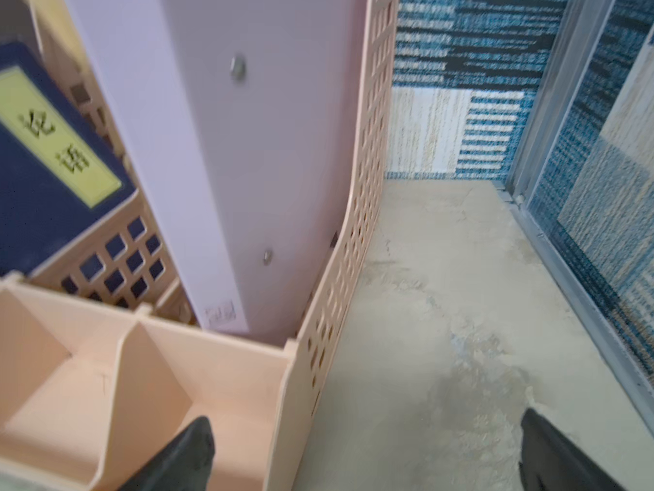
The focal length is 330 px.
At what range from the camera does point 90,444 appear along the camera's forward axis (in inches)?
7.69

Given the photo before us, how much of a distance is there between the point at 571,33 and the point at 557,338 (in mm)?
328

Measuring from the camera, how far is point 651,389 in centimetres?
24.5

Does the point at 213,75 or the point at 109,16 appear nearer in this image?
the point at 109,16

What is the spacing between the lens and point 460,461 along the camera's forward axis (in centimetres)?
20.2

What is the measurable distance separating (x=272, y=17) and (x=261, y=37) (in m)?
0.011

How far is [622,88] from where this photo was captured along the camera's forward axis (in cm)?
29.9

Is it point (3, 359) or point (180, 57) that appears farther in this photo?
point (3, 359)

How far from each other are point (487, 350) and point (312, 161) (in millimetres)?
201

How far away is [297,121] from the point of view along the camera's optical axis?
172 millimetres

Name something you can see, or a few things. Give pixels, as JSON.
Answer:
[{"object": "peach file rack", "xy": [301, 367]}]

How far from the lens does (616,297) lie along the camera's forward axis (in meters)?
0.297

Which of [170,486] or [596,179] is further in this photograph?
[596,179]

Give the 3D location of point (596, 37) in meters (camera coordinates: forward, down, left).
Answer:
(0.334, -0.217, -0.302)

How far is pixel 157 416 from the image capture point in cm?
20.0

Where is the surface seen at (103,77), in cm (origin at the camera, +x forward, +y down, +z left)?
(9.8, -4.2, 6.0)

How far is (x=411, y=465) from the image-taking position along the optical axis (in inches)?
8.00

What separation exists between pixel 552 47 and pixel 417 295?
33.7 centimetres
